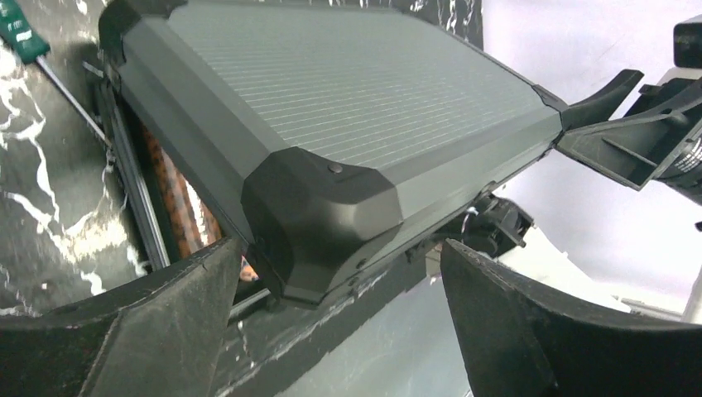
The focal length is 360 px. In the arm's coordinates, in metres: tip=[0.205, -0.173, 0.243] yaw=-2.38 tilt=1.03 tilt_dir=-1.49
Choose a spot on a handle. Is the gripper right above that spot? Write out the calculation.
Handle: at (27, 45)
Going straight down, the gripper lands at: (338, 244)
Offset right in the picture ≈ -0.070 m
Offset up in the picture ≈ 0.106 m
Picture right, in the arm's axes = (cos(yaw), sin(yaw)) = (cos(-2.38), sin(-2.38)) = (-0.724, -0.690)
Picture up, in the arm's axes = (-sin(yaw), cos(yaw)) = (0.690, -0.724)
Move = offset right · picture right + offset up · picture up = -0.070 · (-0.724, -0.690) + 0.106 · (0.690, -0.724) = (0.124, -0.028) m
New position = tip + move = (0.205, -0.173) + (0.124, -0.028) = (0.329, -0.201) m
Distance to move = √(0.124² + (-0.028)²) = 0.127 m
Lined up (within 0.02 m)? 0.127 ≥ 0.02, so no
